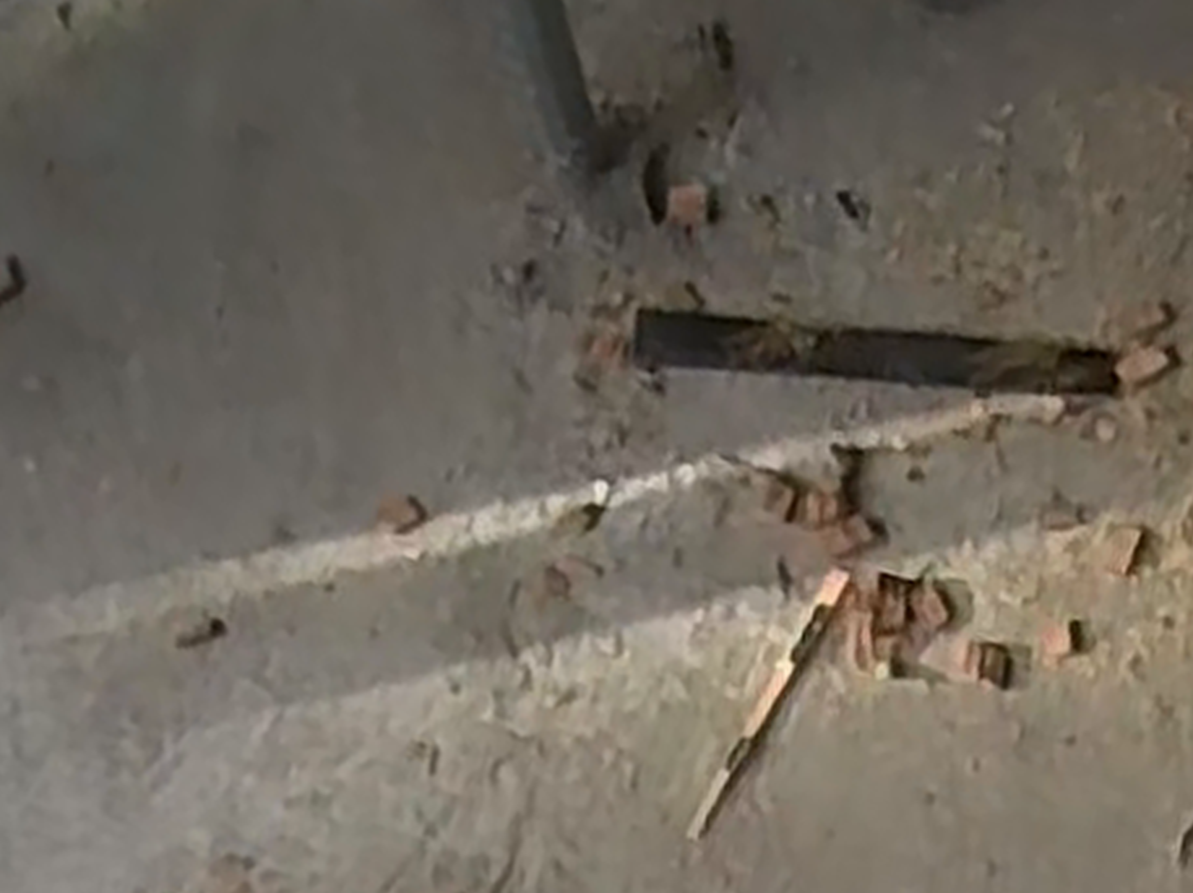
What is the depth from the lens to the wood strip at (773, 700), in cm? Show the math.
Opposite edges: (844, 571), (690, 840)
Actual size across the view ≈ 23.4 cm
Size in pixels = √((844 - 690)² + (840 - 571)²) = 310 px
Focal length ≈ 1870 px
Depth = focal length · actual size / size in pixels = 1870 · 23.4 / 310 = 141.2 cm
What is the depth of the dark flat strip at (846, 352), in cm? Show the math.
Opposite edges: (631, 336), (1116, 373)
Actual size across the view ≈ 39.9 cm
Size in pixels = √((1116 - 631)² + (373 - 336)²) = 486 px
Depth = focal length · actual size / size in pixels = 1870 · 39.9 / 486 = 153.5 cm
